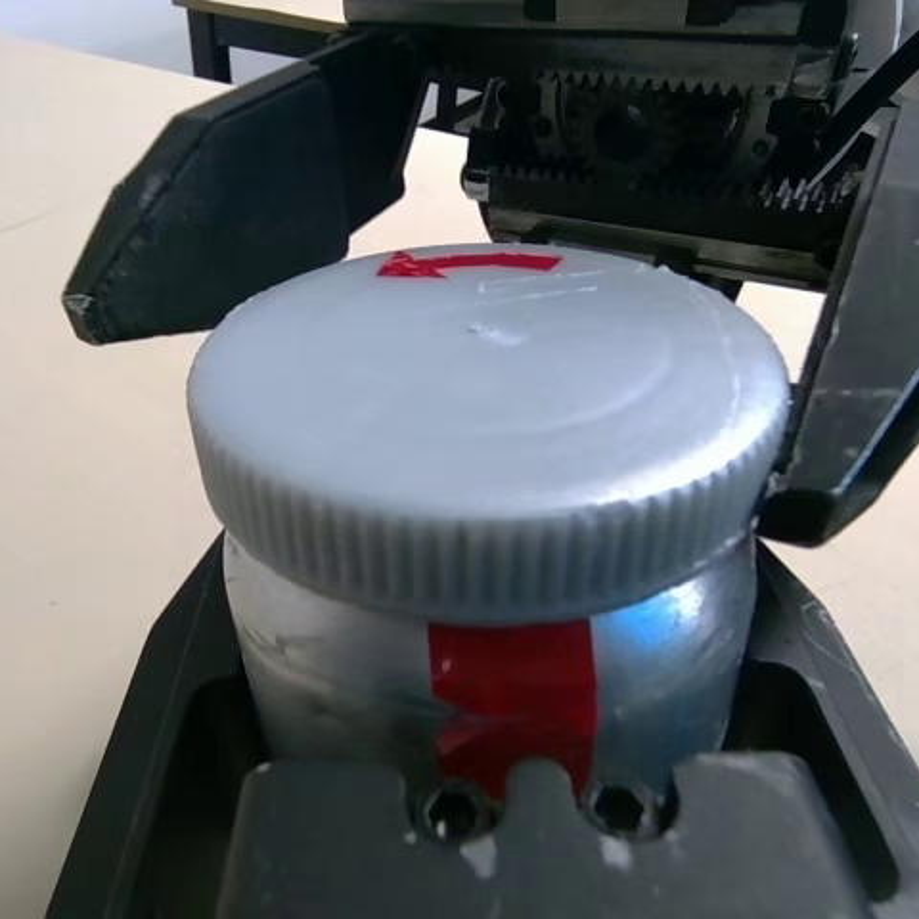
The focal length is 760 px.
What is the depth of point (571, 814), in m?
0.060
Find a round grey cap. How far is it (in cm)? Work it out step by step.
Position in the image: (483, 435)
Edges: (194, 435), (780, 435)
Span in the image = 780 - 194 = 586 px
True span ≈ 5.2 cm
Depth = focal length * true span / span in the image = 760 * 5.2 / 586 = 6.7 cm
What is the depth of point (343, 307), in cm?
8.5
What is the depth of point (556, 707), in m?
0.067
